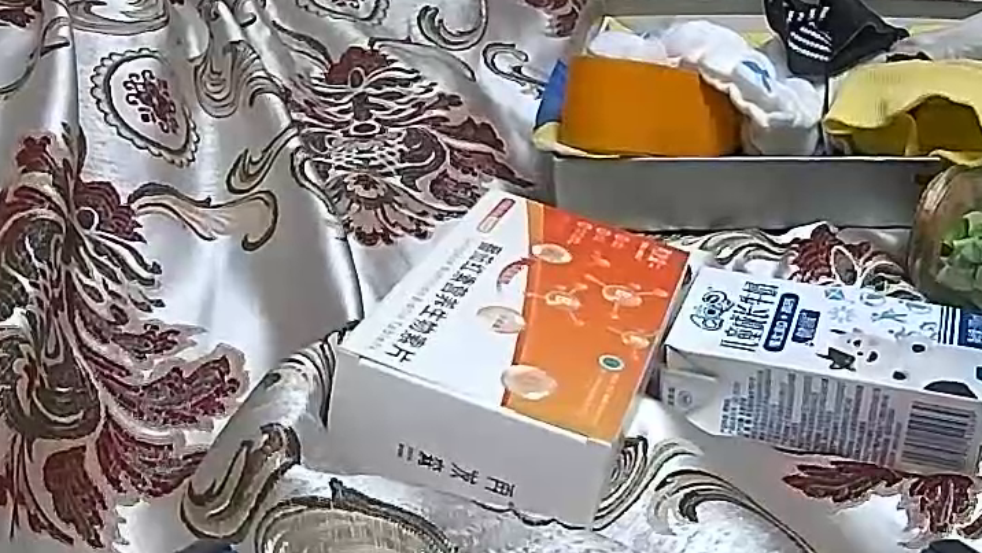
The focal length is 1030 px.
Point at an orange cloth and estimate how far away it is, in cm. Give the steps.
Position in the image: (652, 109)
Edges: (647, 157), (660, 63)
Apparent size = sqrt((660 - 647)**2 + (157 - 63)**2) = 95 px
Real size ~ 4.2 cm
Distance from the camera = focal length * real size / apparent size = 1030 * 4.2 / 95 = 45.5 cm
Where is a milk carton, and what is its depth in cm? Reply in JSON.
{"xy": [830, 373], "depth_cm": 32.9}
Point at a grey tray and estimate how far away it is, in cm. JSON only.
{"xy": [789, 188], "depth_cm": 43.3}
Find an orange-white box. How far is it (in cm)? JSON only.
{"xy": [515, 360], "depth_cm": 27.8}
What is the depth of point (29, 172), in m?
0.292
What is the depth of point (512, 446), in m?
0.261
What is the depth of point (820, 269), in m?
0.403
